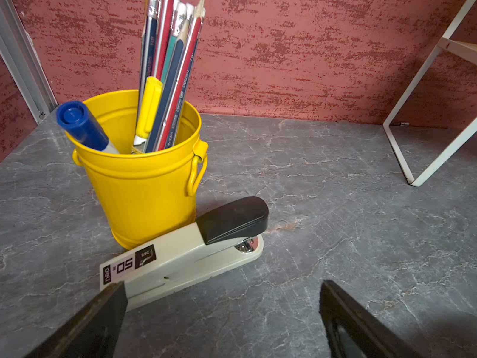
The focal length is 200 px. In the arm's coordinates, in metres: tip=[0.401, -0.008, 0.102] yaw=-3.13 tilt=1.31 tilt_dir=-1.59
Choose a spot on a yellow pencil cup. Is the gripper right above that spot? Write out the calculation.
Yellow pencil cup: at (144, 185)
Where the gripper would land: (207, 341)
Offset right in the picture ~ -0.053 m
Offset up in the picture ~ 0.064 m
Picture right, in the arm's axes = (cos(yaw), sin(yaw)) = (cos(-3.13), sin(-3.13)) = (-1.000, -0.012)
Picture up, in the arm's axes = (-sin(yaw), cos(yaw)) = (0.012, -1.000)
Move = offset right * picture right + offset up * picture up = -0.053 * (-1.000, -0.012) + 0.064 * (0.012, -1.000) = (0.054, -0.063) m
New position = tip + move = (0.401, -0.008) + (0.054, -0.063) = (0.455, -0.071) m
Length of the move = sqrt(0.054**2 + (-0.063)**2) = 0.083 m
Lined up (within 0.02 m)? 0.083 >= 0.02, so no
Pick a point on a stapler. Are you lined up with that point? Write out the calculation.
Stapler: at (214, 245)
Where the gripper would land: (207, 341)
Offset right in the picture ~ 0.000 m
Offset up in the picture ~ 0.050 m
Picture right, in the arm's axes = (cos(yaw), sin(yaw)) = (cos(-3.13), sin(-3.13)) = (-1.000, -0.012)
Picture up, in the arm's axes = (-sin(yaw), cos(yaw)) = (0.012, -1.000)
Move = offset right * picture right + offset up * picture up = 0.000 * (-1.000, -0.012) + 0.050 * (0.012, -1.000) = (0.001, -0.050) m
New position = tip + move = (0.401, -0.008) + (0.001, -0.050) = (0.402, -0.058) m
Length of the move = sqrt(0.001**2 + (-0.050)**2) = 0.050 m
Lined up (within 0.02 m)? 0.050 >= 0.02, so no
